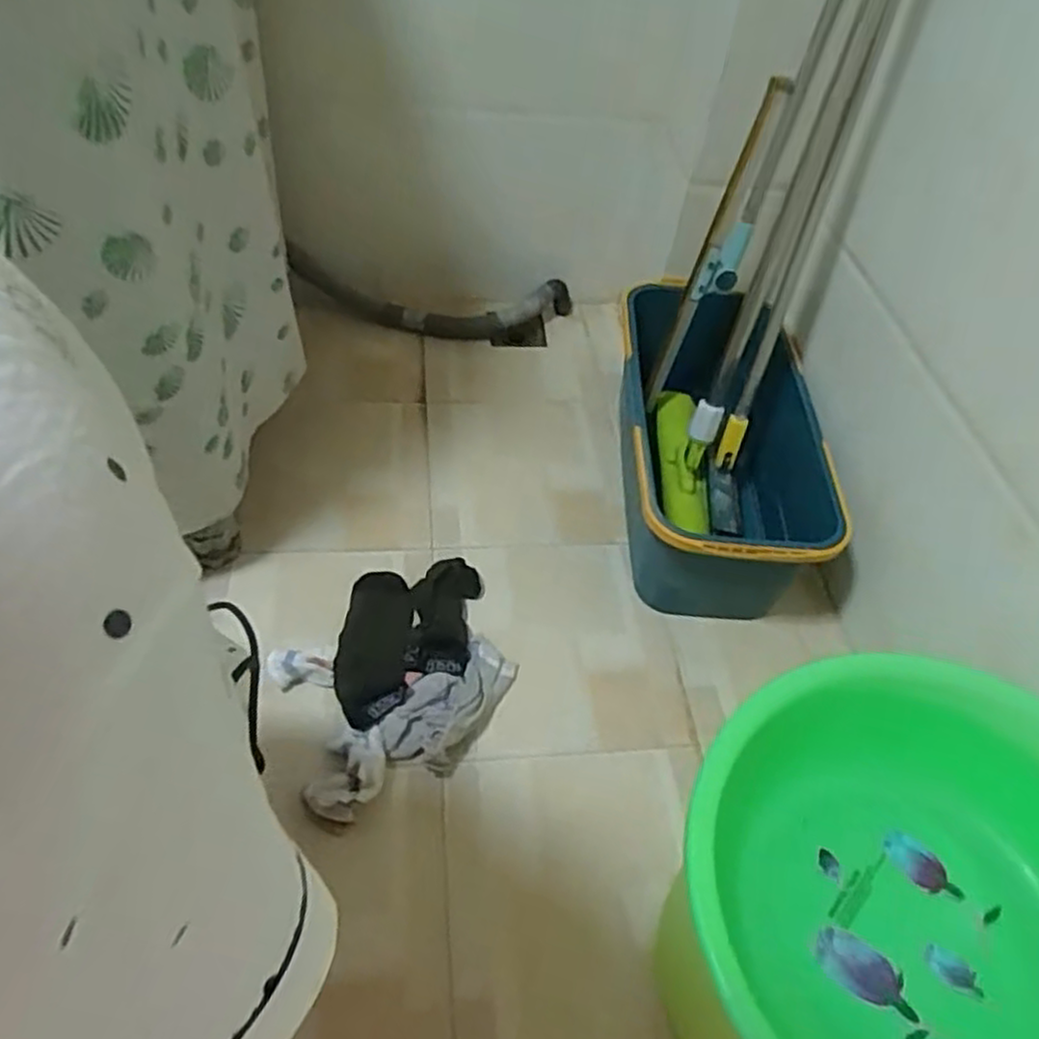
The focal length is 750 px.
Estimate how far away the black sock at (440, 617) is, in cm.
92.6
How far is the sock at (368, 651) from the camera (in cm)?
89.7
